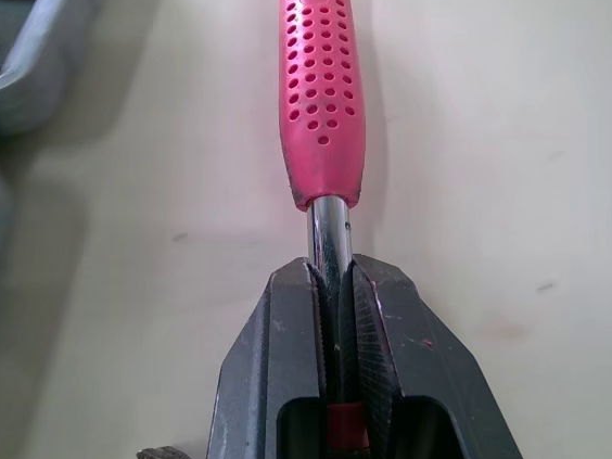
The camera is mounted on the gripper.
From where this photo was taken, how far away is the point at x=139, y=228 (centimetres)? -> 11.1 cm from the camera.
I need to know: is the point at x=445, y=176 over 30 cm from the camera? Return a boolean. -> false
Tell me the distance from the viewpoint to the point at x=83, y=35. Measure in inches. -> Estimated at 5.3 in.
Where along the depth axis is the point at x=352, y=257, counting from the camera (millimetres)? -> 97 mm, roughly.
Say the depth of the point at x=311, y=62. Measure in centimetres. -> Close to 11.4 cm.
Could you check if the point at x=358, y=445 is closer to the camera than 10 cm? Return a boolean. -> true
